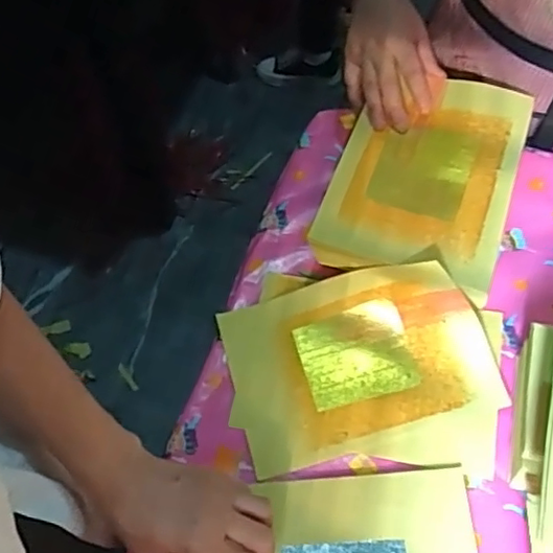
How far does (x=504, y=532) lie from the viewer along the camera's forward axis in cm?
51.9

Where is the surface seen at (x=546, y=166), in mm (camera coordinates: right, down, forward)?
(291, -118, 695)

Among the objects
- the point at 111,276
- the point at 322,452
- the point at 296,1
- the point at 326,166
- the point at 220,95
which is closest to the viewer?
the point at 322,452

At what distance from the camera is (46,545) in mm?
396

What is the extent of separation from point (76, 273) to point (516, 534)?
4.003 ft

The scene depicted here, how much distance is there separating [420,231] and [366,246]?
2.08 inches

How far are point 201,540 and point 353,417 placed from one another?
17.7 centimetres

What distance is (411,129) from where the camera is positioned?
0.642 metres

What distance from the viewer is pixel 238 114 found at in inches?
65.13

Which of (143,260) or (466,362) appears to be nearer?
(466,362)

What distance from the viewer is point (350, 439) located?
0.560m

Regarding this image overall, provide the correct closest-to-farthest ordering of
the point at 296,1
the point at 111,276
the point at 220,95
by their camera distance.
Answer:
the point at 111,276, the point at 220,95, the point at 296,1

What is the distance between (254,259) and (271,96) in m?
1.099

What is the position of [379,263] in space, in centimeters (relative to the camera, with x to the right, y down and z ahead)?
(9.1, -1.1, 56.8)

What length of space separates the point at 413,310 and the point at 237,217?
1063 mm

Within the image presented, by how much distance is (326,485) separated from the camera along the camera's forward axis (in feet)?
1.766

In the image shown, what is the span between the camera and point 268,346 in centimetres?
60.0

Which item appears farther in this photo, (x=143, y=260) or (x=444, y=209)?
(x=143, y=260)

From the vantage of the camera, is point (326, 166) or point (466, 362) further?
point (326, 166)

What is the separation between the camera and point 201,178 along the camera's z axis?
161.1 centimetres

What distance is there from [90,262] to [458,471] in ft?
3.887

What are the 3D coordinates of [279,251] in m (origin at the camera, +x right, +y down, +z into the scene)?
(0.003, -0.026, 0.661)

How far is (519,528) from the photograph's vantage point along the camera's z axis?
519 millimetres
